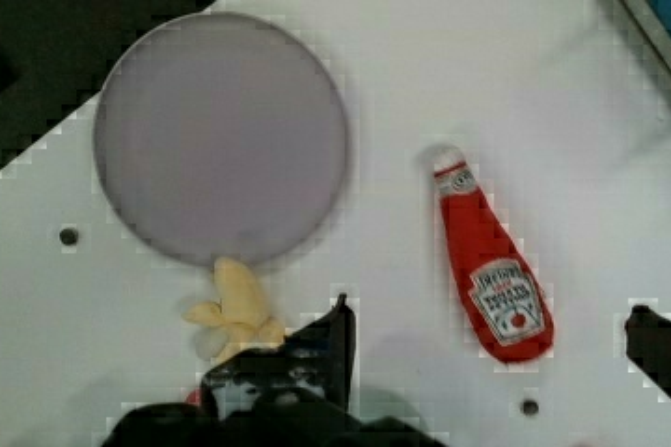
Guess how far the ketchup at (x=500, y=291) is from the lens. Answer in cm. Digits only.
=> 52
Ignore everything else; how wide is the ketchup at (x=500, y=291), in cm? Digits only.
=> 6
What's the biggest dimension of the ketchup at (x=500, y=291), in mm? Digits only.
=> 199
